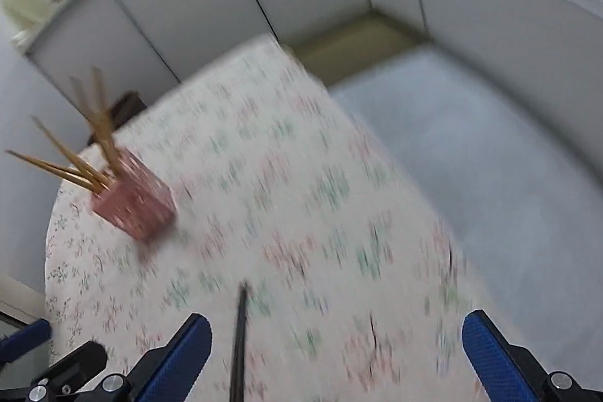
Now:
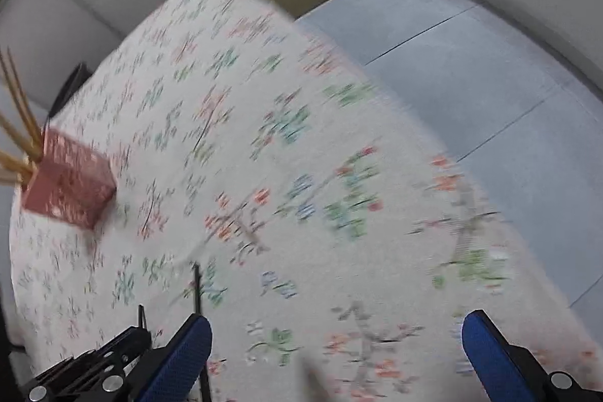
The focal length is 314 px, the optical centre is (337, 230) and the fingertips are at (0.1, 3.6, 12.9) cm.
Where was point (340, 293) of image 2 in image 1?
[359, 311]
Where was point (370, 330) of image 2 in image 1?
[378, 338]
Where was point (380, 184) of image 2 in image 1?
[396, 242]
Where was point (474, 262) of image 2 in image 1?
[454, 298]
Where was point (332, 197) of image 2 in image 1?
[361, 247]
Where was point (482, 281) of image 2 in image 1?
[458, 311]
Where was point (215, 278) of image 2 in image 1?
[265, 295]
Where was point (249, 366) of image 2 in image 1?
[282, 359]
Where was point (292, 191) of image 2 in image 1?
[332, 239]
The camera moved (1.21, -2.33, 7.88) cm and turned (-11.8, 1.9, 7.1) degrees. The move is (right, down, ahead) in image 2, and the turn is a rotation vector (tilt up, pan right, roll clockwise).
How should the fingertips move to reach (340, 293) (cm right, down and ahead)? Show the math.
Match in image 1: (359, 311)
Lens distortion: small
Without the rotation = (359, 311) rotated by (11.8, -1.9, -7.1) degrees = (354, 242)
Parallax in y = 242 - 293 = -51 px
Pixels from centre = 242 - 230 = 12 px
Depth = (focal length · move down - pixels from centre · move ahead) / parallax = (314 · (-2.33) - 12 · 7.88) / (-51) = (-731.62 - 94.56) / (-51) = -826.18 / (-51) = 16.2 cm
Right of the camera = (x - centre x) · depth / focal length = (340 - 337) · 16.2 / 314 = 0.2 cm
Down from the camera = (y - centre y) · depth / focal length = (293 - 230) · 16.2 / 314 = 3.3 cm
Offset = (right, down, depth) - fingertips = (0.2, 3.3, 16.2) - (0.1, 3.6, 12.9) = (0.1, -0.3, 3.3) cm
Is that point where the fingertips would close? no
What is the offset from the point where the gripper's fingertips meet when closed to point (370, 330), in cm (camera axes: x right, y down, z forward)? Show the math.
Match in image 1: (378, 338)
Lens distortion: small
Without the rotation = (378, 338) rotated by (11.8, -1.9, -7.1) degrees = (374, 265)
Parallax in y = 265 - 330 = -65 px
Pixels from centre = 265 - 230 = 35 px
Depth = (focal length · move down - pixels from centre · move ahead) / parallax = (314 · (-2.33) - 35 · 7.88) / (-65) = (-731.62 - 275.8) / (-65) = -1007.42 / (-65) = 15.5 cm
Right of the camera ≈ 1.7 cm
Down from the camera ≈ 5.1 cm
Offset = (right, down, depth) - fingertips = (1.7, 5.1, 15.5) - (0.1, 3.6, 12.9) = (1.6, 1.5, 2.6) cm
Is that point where the fingertips would close? no
